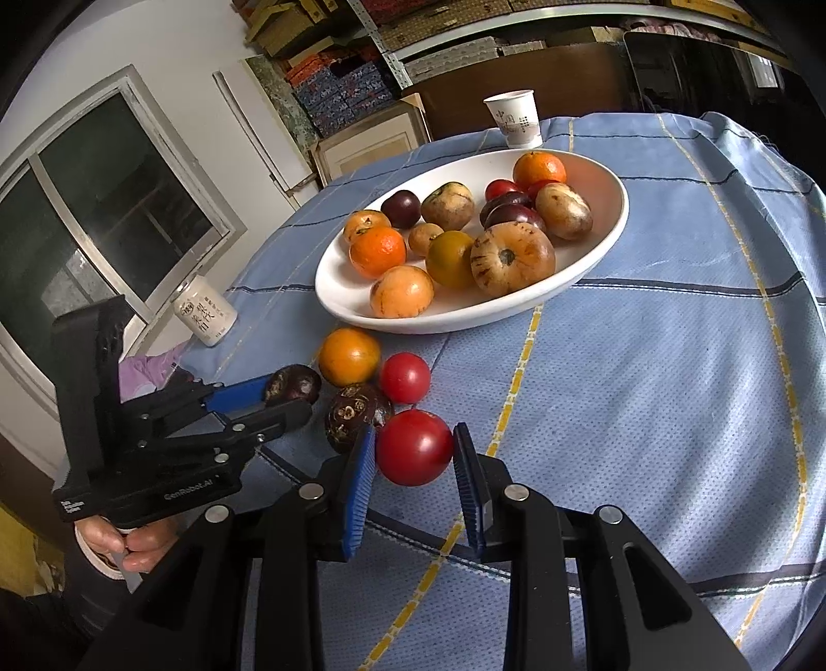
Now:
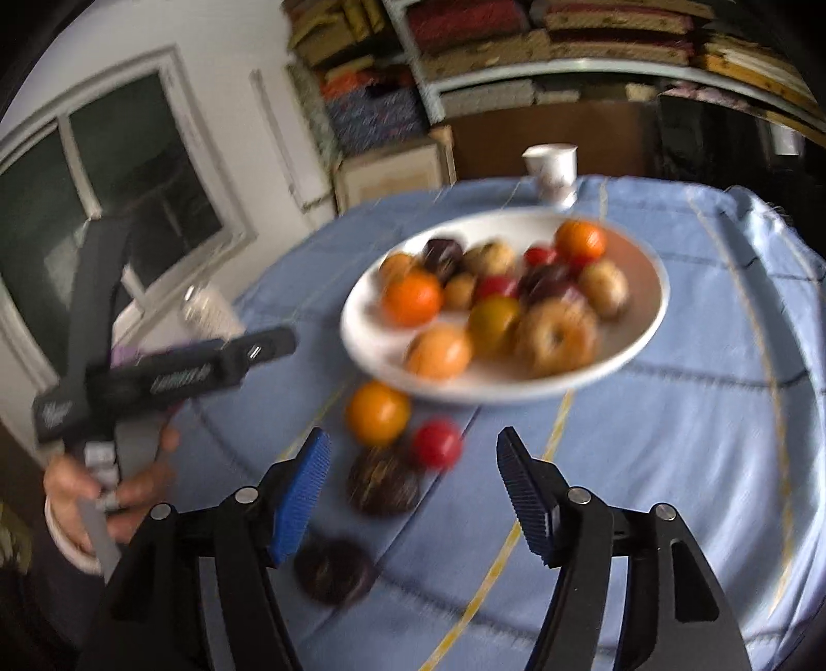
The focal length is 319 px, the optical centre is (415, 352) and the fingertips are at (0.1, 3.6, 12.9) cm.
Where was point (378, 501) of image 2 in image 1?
[352, 437]
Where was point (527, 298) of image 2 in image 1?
[483, 227]
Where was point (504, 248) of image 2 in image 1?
[459, 184]
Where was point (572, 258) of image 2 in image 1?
[531, 187]
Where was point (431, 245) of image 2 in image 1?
[394, 199]
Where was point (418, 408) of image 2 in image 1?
[386, 345]
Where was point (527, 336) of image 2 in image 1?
[479, 258]
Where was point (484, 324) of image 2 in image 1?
[440, 256]
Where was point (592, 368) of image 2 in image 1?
[551, 280]
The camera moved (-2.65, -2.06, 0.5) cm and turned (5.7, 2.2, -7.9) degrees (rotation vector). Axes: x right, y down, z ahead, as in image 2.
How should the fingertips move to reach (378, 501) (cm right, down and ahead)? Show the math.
In image 1: (352, 437)
Lens distortion: small
Corrected for the turn = (352, 437) rotated by (-5.7, -2.2, 7.9) degrees = (323, 462)
Parallax in x = 323 - 378 = -55 px
Pixels from centre = 323 - 415 = -92 px
Depth = (focal length * move right - pixels from centre * move ahead) / parallax = (319 * (-2.65) - (-92) * 0.5) / (-55) = (-845.35 - (-46)) / (-55) = -799.35 / (-55) = 14.5 cm
Right of the camera ~ -1.8 cm
Down from the camera ~ 7.4 cm
Offset = (right, down, depth) - fingertips = (-1.8, 7.4, 14.5) - (0.1, 3.6, 12.9) = (-1.9, 3.8, 1.6) cm
Would the fingertips close on that exact spot? no
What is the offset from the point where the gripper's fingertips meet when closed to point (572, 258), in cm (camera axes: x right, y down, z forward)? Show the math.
In image 1: (531, 187)
Lens distortion: large, but it mostly cancels out here
Corrected for the turn = (531, 187) rotated by (-5.7, -2.2, 7.9) degrees = (531, 243)
Parallax in x = 531 - 572 = -41 px
Pixels from centre = 531 - 415 = 116 px
Depth = (focal length * move right - pixels from centre * move ahead) / parallax = (319 * (-2.65) - 116 * 0.5) / (-41) = (-845.35 - 58) / (-41) = -903.35 / (-41) = 22.0 cm
Right of the camera ~ 12.3 cm
Down from the camera ~ -7.3 cm
Offset = (right, down, depth) - fingertips = (12.3, -7.3, 22.0) - (0.1, 3.6, 12.9) = (12.2, -10.9, 9.1) cm
Would the fingertips close on that exact spot? no
